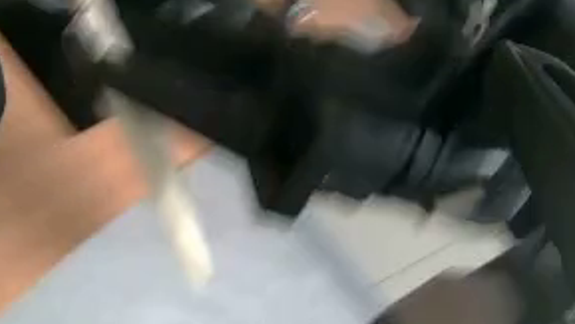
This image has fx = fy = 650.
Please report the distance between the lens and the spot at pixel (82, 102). 0.703 m
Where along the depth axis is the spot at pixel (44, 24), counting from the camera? 0.718 m
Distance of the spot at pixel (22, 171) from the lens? 0.578 m
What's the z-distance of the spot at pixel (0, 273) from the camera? 0.500 m
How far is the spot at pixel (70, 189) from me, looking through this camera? 0.623 m
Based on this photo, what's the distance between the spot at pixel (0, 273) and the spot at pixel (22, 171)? 0.112 m
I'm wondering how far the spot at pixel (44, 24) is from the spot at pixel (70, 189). 0.222 m
